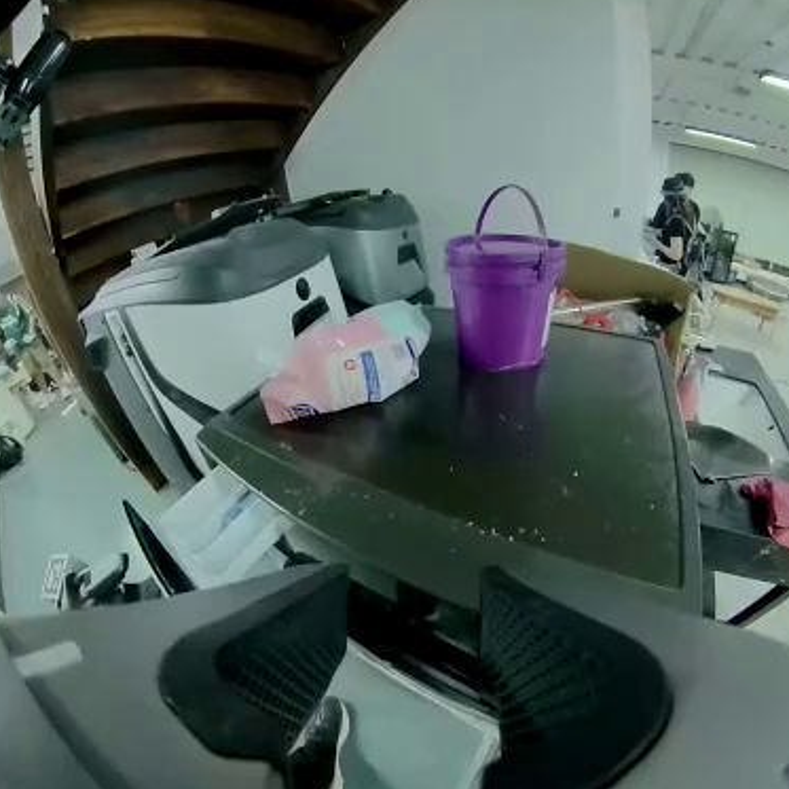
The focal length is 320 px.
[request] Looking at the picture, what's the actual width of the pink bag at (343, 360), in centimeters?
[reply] 10 cm
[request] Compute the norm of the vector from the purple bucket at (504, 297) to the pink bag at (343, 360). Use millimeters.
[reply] 214 mm
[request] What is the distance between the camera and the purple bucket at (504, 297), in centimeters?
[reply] 38 cm
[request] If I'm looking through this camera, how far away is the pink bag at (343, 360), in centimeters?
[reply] 37 cm
